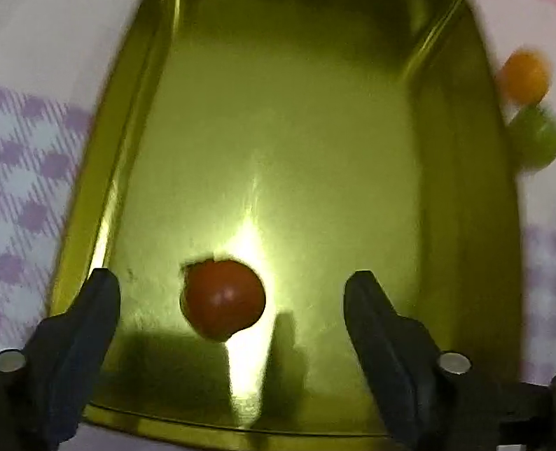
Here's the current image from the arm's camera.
the surface at (57, 365) further from lens than the surface at (331, 260) Answer: no
What is the Euclidean distance between the surface at (57, 365) and the surface at (331, 260)? Answer: roughly 13.5 cm
How much deeper does the surface at (305, 50) sit in the image than the surface at (459, 350)? Answer: roughly 3.4 cm
What distance is the surface at (527, 24) from the camera at? Answer: roughly 28.4 cm
